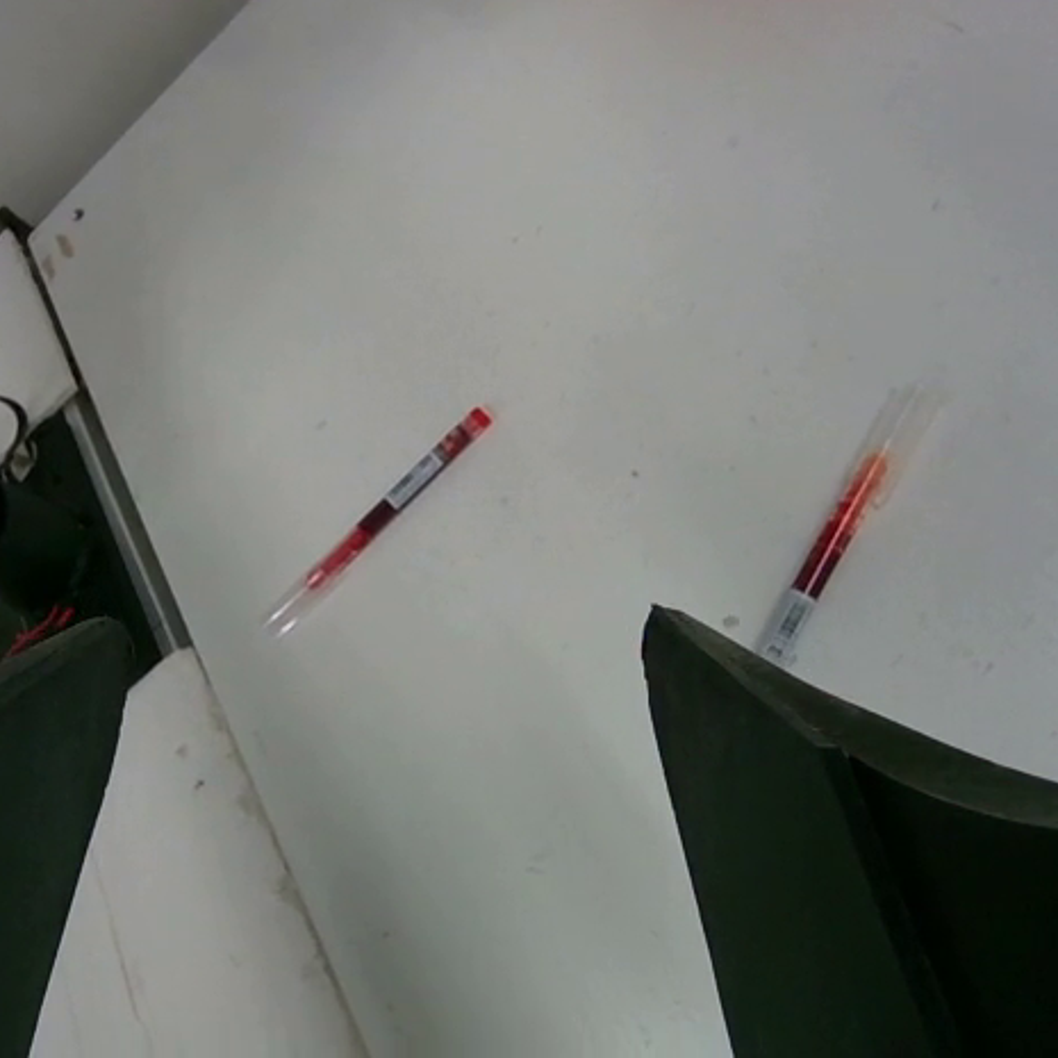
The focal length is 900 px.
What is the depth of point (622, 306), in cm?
38.4
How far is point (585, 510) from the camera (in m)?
0.362
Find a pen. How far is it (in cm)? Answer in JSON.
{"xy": [317, 581], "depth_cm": 41.6}
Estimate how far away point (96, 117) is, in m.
0.653
